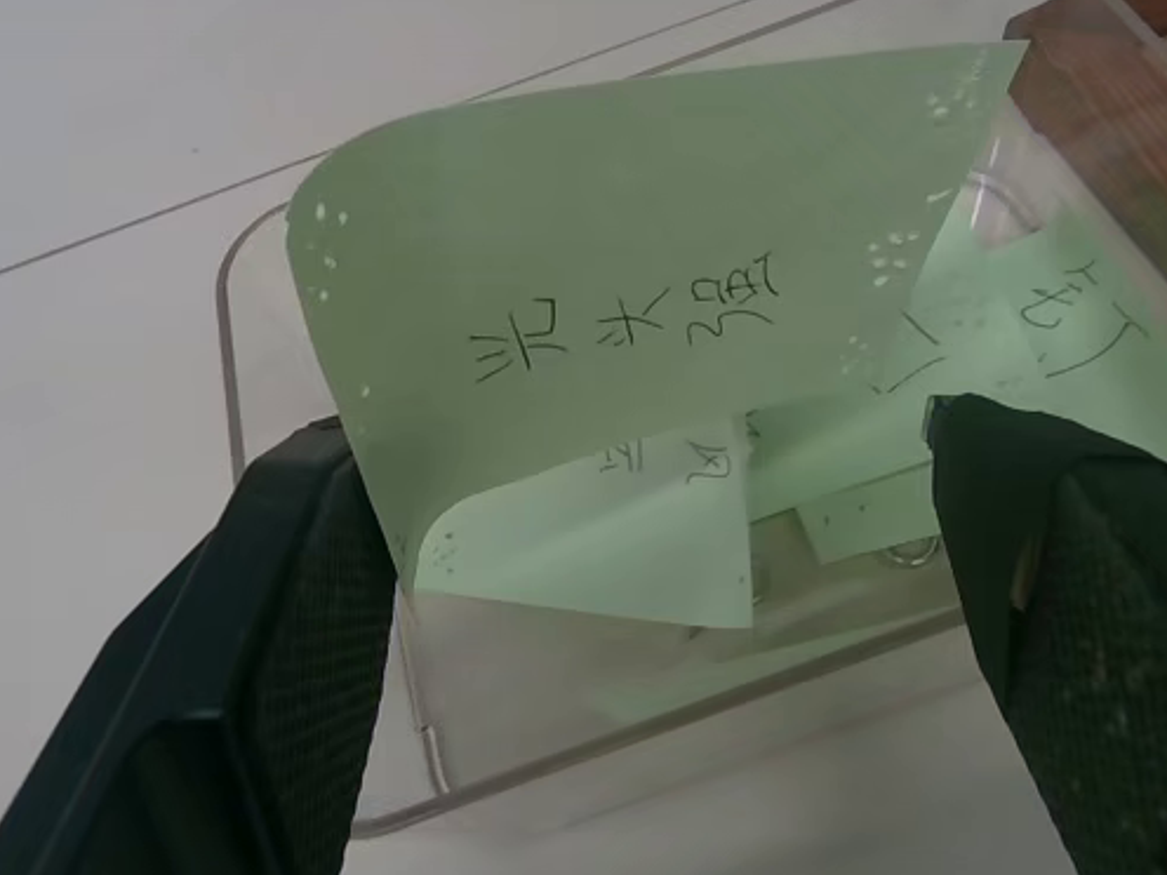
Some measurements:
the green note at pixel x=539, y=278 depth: 3 in
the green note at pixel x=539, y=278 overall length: 3 in
